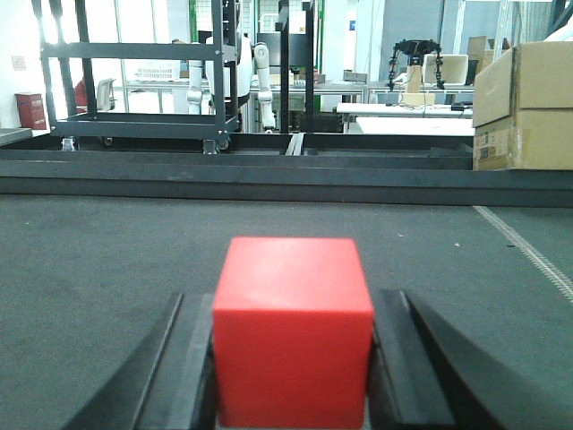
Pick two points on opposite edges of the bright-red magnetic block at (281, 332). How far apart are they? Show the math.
Physical span ≈ 3.1 cm
Edge pixels: (213, 331), (370, 334)
Apparent span = √((370 − 213)² + (334 − 331)²) = 157 px
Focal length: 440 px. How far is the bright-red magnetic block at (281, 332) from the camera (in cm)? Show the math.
Distance = focal length × physical span ÷ apparent span = 440 × 3.1 ÷ 157 = 8.7 cm
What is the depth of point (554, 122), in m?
0.87
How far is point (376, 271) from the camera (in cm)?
66.6
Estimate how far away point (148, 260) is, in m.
0.70
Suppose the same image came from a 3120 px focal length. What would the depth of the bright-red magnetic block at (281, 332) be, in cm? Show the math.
Distance = focal length × physical span ÷ apparent span = 3120 × 3.1 ÷ 157 = 61.6 cm
